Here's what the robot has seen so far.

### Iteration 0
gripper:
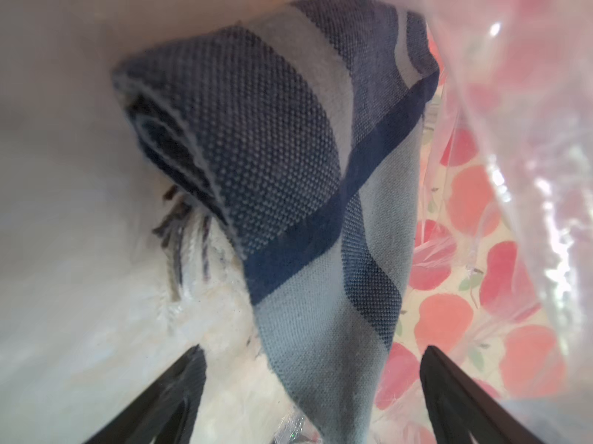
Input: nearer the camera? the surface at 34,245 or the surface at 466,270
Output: The surface at 34,245.
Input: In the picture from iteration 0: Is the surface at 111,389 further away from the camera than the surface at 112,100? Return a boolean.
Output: True

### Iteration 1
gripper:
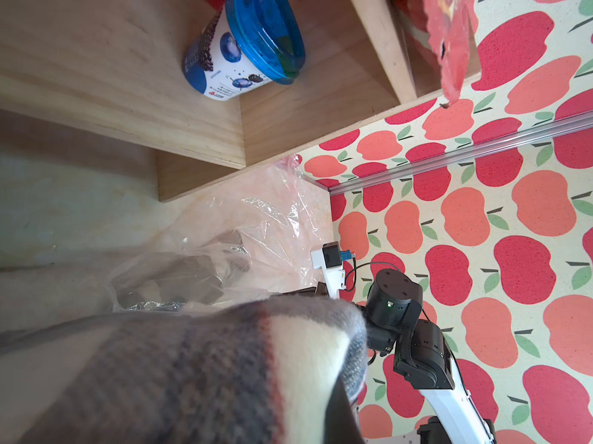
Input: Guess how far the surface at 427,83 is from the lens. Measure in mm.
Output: 209 mm.
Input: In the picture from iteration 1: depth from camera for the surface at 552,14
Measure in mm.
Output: 392 mm.
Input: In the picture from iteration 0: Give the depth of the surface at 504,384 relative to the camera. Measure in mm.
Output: 568 mm.
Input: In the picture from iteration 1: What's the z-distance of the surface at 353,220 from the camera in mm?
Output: 1031 mm.
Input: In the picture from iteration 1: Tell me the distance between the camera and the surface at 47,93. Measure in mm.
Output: 188 mm.
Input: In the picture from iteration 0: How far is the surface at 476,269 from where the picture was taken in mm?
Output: 612 mm.
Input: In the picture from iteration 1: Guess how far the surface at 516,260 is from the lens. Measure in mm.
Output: 702 mm.
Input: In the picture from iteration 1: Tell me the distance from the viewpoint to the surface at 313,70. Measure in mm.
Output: 279 mm.
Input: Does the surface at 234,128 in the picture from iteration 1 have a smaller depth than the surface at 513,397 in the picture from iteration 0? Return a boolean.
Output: True
